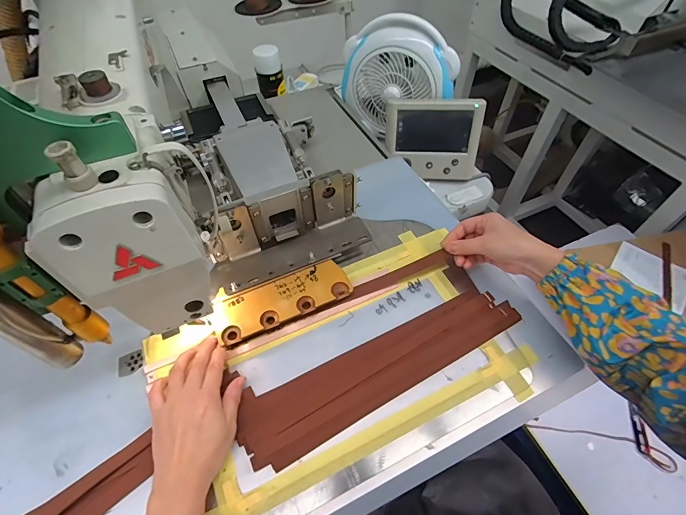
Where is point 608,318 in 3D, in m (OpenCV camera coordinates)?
(0.284, 0.065, 0.377)

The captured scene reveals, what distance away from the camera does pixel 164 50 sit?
0.698 m

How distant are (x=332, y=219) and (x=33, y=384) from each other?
1.411 feet

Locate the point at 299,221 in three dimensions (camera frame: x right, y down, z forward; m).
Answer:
(-0.065, -0.052, 0.521)

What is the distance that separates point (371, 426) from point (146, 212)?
321mm

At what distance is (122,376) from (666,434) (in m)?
0.627

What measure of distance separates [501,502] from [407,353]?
27.9 centimetres

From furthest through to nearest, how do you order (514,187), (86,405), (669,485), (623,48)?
(514,187), (623,48), (669,485), (86,405)

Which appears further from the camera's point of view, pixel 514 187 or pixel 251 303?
pixel 514 187

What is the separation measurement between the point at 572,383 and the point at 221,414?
0.410 meters

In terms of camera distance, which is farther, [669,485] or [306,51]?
[306,51]

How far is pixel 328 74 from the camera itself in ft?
3.633

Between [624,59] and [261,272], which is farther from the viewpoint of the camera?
[624,59]

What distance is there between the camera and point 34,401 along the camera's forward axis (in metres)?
0.420

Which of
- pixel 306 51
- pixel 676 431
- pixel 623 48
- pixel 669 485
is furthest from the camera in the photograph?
pixel 306 51

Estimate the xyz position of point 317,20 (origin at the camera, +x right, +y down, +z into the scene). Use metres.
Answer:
(-0.079, -0.727, 1.084)

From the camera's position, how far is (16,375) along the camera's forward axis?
0.439 m

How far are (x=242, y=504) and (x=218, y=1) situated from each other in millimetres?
1041

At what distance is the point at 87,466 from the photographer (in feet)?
1.245

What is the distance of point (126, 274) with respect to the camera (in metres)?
0.289

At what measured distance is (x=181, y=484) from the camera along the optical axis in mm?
332

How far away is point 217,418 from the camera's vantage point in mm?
367

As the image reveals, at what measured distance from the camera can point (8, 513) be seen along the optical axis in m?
0.354
